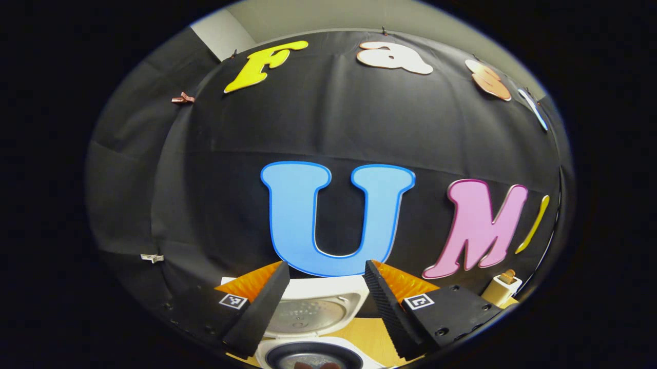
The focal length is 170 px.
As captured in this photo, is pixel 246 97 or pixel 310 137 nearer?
pixel 310 137

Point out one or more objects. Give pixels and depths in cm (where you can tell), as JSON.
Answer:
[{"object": "white rice cooker", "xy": [328, 296], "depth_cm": 18.7}, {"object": "toaster", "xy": [502, 287]}]

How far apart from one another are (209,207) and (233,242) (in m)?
0.141

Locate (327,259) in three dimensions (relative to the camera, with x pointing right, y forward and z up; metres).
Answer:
(-0.002, 0.340, -0.186)

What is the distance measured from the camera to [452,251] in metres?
0.284

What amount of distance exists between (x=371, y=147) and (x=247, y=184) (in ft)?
1.009

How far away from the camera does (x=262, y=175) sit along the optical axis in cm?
36.5

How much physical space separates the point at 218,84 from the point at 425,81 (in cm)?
73.2

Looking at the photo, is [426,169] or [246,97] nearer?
[426,169]

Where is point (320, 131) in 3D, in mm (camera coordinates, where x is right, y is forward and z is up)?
(-17, 345, 141)

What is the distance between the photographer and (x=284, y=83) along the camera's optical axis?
369 millimetres

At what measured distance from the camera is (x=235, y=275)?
0.401 meters

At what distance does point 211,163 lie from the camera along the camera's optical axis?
0.399m

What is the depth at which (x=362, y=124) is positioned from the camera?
1.075 feet

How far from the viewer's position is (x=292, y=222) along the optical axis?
35.7 cm

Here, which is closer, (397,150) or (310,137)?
(397,150)

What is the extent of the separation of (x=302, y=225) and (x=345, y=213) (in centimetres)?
10.1

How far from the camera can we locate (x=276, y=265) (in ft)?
0.421
